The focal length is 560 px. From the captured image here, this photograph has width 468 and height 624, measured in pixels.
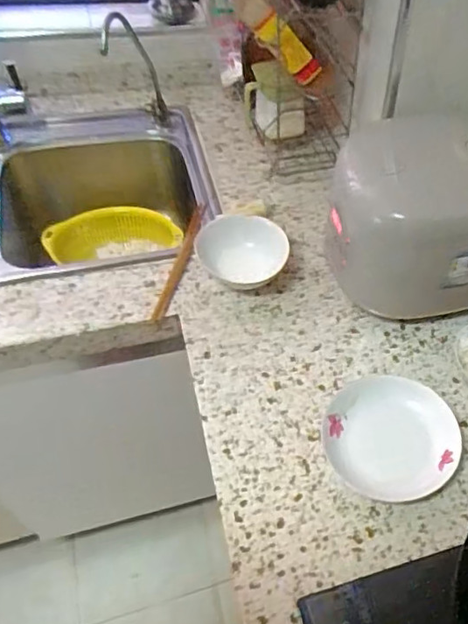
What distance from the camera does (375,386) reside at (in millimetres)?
703

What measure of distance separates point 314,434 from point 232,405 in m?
0.113

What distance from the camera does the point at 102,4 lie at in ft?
3.805

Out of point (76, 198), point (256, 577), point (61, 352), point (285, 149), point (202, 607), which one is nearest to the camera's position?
point (256, 577)

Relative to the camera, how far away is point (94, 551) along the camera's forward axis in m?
1.389

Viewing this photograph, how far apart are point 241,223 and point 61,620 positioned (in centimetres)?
99.1

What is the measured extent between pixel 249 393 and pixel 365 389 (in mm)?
152

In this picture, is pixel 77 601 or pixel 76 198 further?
pixel 77 601

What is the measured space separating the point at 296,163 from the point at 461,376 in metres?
0.502

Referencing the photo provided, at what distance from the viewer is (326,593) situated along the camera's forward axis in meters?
0.563

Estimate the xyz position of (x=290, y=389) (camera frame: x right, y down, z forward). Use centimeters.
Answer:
(8.2, 10.5, 73.8)

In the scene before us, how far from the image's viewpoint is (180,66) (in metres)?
1.168

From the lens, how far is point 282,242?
820 mm

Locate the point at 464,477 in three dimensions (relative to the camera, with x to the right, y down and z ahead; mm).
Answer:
(289, 208, 639)

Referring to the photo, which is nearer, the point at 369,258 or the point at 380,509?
the point at 380,509

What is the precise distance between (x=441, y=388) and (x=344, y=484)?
201 millimetres

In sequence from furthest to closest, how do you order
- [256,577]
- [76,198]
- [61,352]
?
1. [76,198]
2. [61,352]
3. [256,577]

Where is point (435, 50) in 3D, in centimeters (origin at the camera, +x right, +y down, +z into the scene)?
(28.0, -35.5, 74.7)

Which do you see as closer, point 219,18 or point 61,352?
point 61,352

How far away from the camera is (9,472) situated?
1.159 meters

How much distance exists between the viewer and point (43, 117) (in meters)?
1.153

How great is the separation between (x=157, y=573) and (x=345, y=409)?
2.857 feet

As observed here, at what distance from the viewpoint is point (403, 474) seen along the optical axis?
24.89 inches
